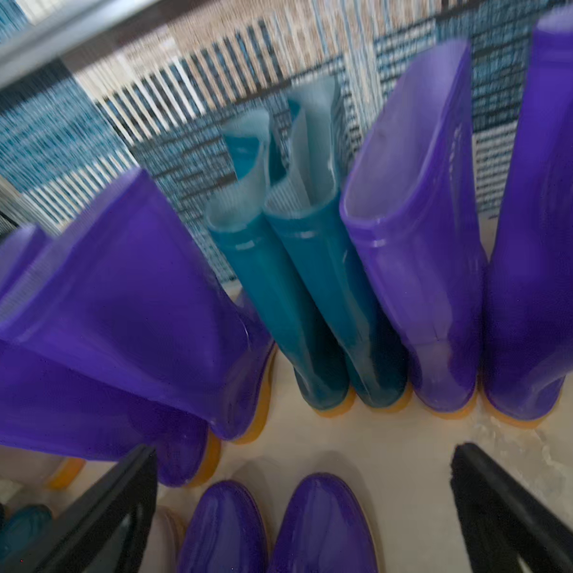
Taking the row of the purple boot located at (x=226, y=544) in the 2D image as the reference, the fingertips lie above it.
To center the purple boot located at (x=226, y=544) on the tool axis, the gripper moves 74 millimeters to the left and 243 millimeters down.
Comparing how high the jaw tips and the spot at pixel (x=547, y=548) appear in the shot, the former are higher.
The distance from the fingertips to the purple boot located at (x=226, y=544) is 274 millimeters.
